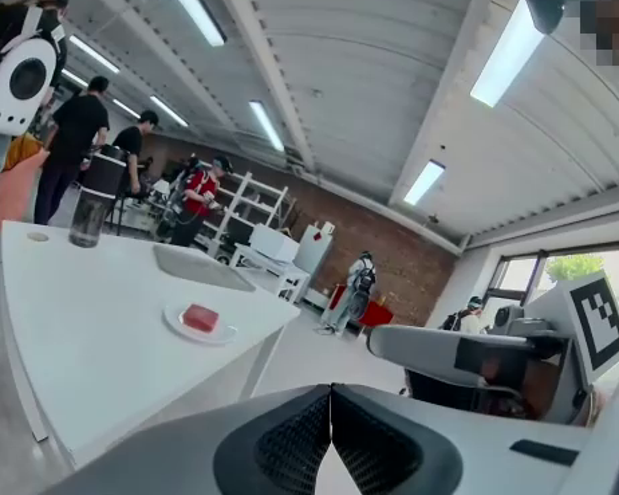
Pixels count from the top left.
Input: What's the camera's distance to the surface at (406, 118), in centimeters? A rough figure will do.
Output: 206 cm.
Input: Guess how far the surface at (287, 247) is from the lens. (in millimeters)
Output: 1962 mm.
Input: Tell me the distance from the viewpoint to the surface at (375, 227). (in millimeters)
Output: 4168 mm.
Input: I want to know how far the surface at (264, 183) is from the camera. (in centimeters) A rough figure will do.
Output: 474 cm.
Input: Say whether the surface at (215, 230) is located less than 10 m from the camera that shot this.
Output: Yes.
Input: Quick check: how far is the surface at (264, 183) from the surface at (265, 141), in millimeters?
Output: 925 mm.
